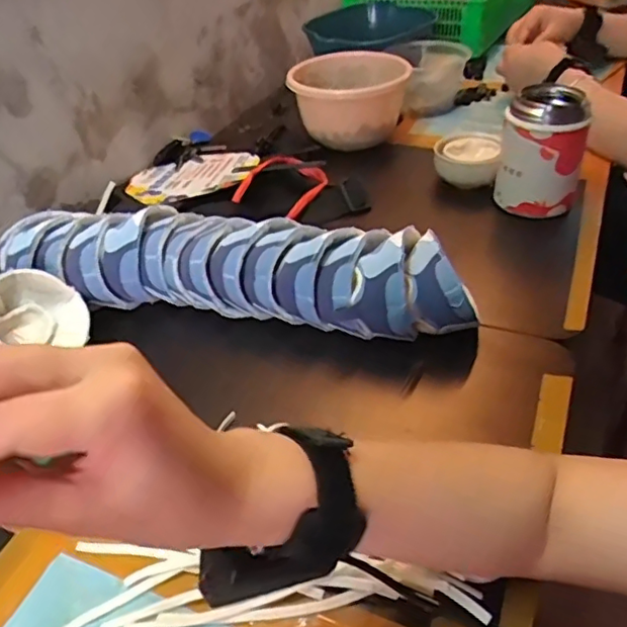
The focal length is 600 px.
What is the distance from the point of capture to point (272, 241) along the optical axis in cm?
58.2

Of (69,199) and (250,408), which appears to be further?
(69,199)

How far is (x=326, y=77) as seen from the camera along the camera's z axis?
0.989 m

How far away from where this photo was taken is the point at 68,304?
23.46 inches

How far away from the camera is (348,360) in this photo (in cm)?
58.3

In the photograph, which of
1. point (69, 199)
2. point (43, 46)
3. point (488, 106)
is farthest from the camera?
point (488, 106)

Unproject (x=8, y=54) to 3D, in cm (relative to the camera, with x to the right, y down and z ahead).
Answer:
(-31.8, -27.1, 62.7)

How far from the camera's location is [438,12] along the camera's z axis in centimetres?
119.5

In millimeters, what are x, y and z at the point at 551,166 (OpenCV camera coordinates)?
(278, -172, 701)

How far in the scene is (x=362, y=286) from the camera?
53.0cm

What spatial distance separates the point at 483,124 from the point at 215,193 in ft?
1.742

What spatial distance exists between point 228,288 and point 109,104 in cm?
37.0

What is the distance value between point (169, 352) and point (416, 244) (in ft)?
0.927

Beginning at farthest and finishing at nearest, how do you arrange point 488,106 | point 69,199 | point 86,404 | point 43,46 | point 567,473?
point 488,106 > point 69,199 > point 43,46 > point 567,473 > point 86,404

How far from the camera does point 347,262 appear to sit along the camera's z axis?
543 millimetres

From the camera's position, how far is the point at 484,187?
782 millimetres

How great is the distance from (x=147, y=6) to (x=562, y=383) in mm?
705

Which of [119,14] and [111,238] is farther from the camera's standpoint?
[119,14]

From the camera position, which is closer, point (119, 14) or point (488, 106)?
point (119, 14)

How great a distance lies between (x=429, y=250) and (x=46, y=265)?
0.376 metres

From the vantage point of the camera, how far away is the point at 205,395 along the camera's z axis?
638 mm

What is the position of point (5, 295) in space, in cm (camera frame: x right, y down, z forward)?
(-28.9, -1.7, 56.4)

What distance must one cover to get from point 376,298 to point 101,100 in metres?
0.480
